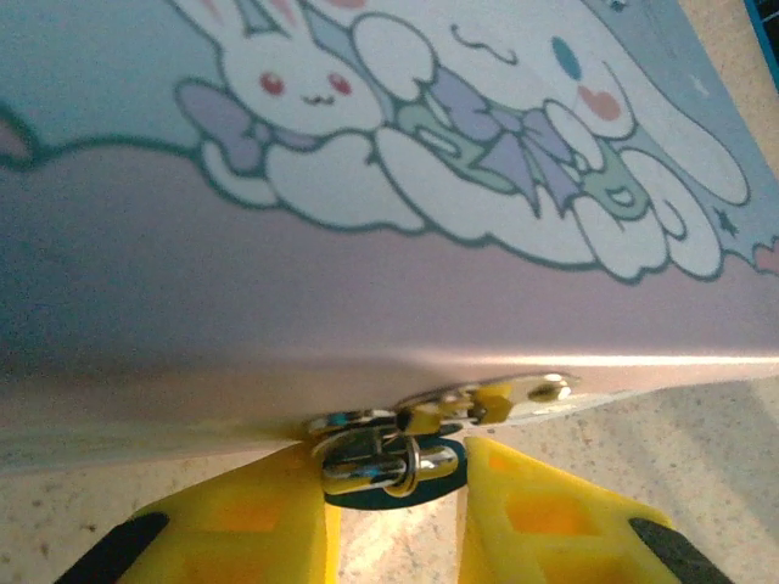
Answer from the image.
> Please say distance from gripper finger tip until the padlock at x=387, y=461.
approx. 2.2 cm
